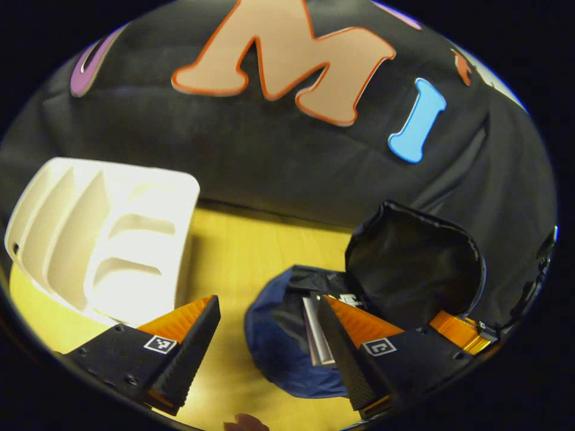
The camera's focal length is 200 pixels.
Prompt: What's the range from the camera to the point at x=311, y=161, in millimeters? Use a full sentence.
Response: The point at x=311, y=161 lies at roughly 371 mm from the camera.

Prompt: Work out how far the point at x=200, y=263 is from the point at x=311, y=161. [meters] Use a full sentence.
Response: Going straight from the point at x=200, y=263 to the point at x=311, y=161 covers 0.329 m.

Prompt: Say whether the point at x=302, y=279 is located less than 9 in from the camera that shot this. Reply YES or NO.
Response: NO.

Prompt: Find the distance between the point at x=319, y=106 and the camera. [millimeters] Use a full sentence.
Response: The point at x=319, y=106 is at a depth of 273 mm.

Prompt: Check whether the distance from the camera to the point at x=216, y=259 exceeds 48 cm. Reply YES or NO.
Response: NO.

